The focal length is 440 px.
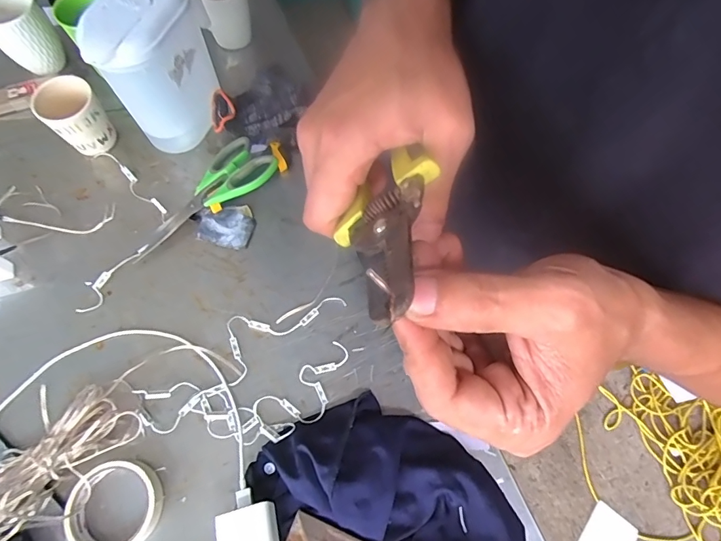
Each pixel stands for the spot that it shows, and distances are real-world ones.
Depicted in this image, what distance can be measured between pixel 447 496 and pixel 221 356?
29.9cm

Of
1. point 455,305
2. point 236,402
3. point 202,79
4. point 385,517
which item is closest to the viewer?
point 455,305

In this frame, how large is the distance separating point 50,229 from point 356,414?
1.518ft

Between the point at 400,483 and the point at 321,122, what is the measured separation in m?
0.39

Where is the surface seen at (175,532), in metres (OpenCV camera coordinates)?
(-0.197, 0.278, 0.473)

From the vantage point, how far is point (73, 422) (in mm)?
480

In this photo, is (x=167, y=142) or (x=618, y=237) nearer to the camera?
(x=618, y=237)

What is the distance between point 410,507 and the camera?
45.7cm

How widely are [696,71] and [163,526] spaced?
575mm

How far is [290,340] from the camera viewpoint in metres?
0.54

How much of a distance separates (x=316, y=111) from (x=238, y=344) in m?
0.38

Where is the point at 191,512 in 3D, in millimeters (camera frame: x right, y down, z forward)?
(-181, 260, 478)

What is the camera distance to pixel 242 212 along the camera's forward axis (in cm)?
60.3

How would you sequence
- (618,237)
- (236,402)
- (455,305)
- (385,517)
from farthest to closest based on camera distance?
1. (236,402)
2. (385,517)
3. (618,237)
4. (455,305)

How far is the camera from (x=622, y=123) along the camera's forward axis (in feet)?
0.63

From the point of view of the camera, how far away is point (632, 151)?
19.3 cm

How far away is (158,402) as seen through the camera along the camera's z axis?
1.661 ft

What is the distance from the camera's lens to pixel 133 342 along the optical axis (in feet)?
1.76

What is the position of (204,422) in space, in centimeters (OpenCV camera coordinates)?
(-17.9, 17.5, 51.1)

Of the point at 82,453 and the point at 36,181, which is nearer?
the point at 82,453

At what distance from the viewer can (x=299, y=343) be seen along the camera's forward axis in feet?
1.77

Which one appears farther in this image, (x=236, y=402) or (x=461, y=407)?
(x=236, y=402)

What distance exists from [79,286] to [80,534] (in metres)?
0.28
